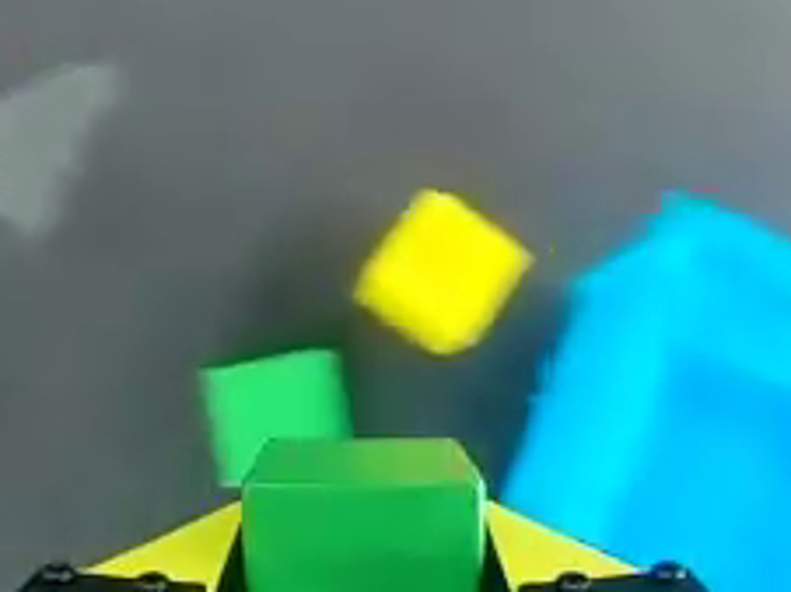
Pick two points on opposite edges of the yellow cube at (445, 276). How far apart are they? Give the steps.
Actual size ≈ 3.3 cm
Endpoints: (386, 235), (495, 311)
Apparent size = √((495 - 386)² + (311 - 235)²) = 133 px
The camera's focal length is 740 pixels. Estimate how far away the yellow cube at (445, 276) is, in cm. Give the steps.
Distance = focal length × actual size / apparent size = 740 × 3.3 / 133 = 18.4 cm
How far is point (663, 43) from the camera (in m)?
0.246
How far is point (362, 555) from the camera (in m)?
0.093
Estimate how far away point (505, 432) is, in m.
0.206
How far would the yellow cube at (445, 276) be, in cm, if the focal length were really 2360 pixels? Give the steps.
Distance = focal length × actual size / apparent size = 2360 × 3.3 / 133 = 58.6 cm
